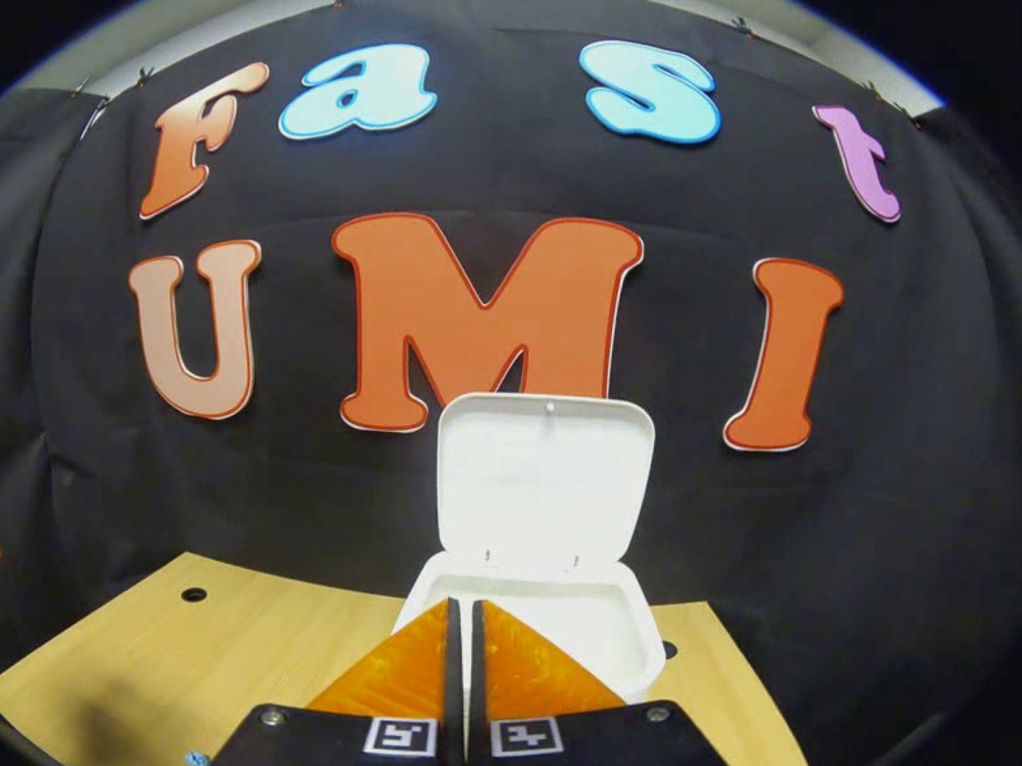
| the lid at <546, 454> measured width | 18.4 centimetres |
